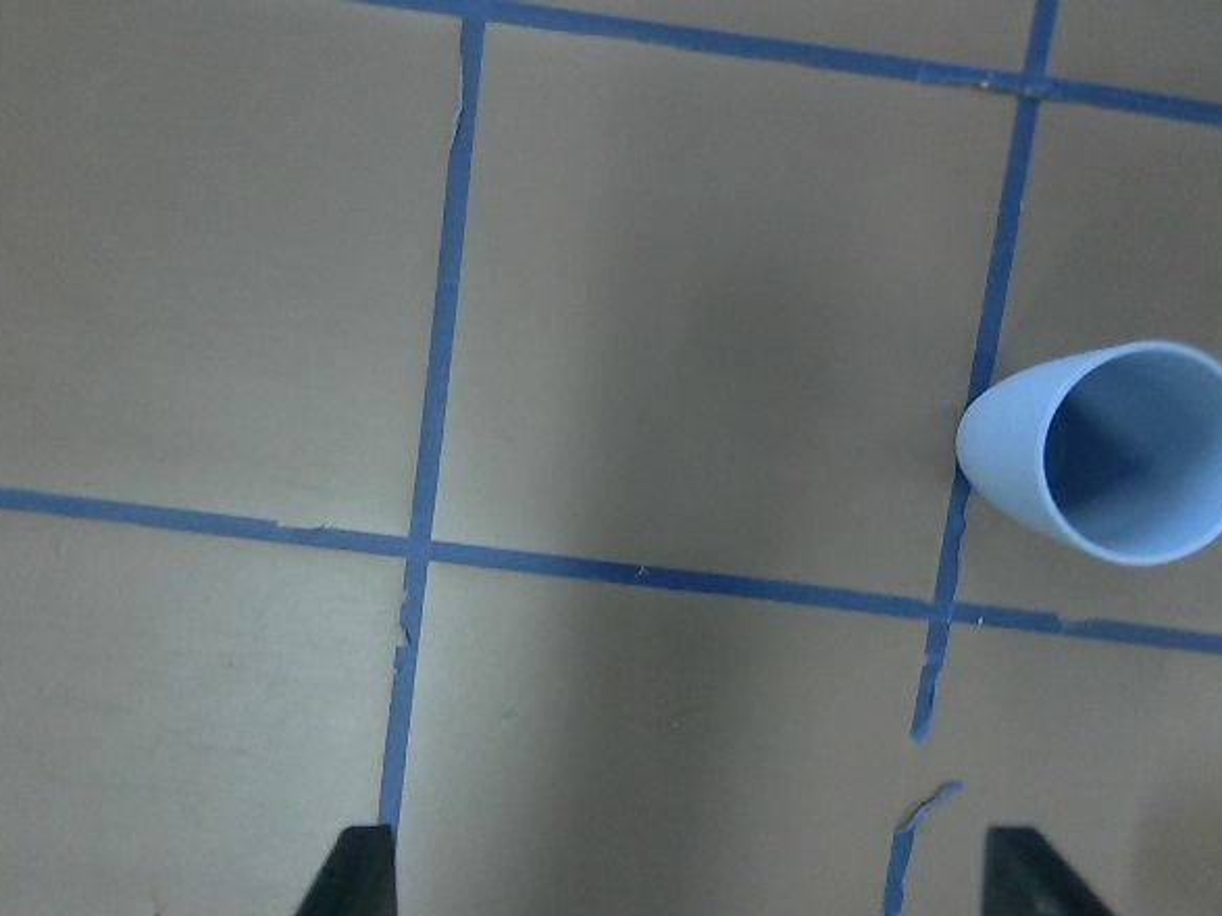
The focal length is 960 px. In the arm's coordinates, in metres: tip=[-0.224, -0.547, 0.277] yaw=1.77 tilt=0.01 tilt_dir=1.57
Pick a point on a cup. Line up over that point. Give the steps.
Cup: at (1116, 448)
Going straight down, the gripper lands at: (628, 563)
Error right in the image ≈ 0.206 m
Error up in the image ≈ 0.052 m
Image right, in the arm's axes = (cos(yaw), sin(yaw)) = (cos(1.77), sin(1.77)) = (-0.198, 0.980)
Image up, in the arm's axes = (-sin(yaw), cos(yaw)) = (-0.980, -0.198)
Move = error right · image right + error up · image up = 0.206 · (-0.198, 0.980) + 0.052 · (-0.980, -0.198) = (-0.092, 0.192) m
New position = tip + move = (-0.224, -0.547) + (-0.092, 0.192) = (-0.316, -0.355) m
Length of the move = √((-0.092)² + 0.192²) = 0.213 m
Already lined up (within 0.02 m)? 0.213 ≥ 0.02, so no
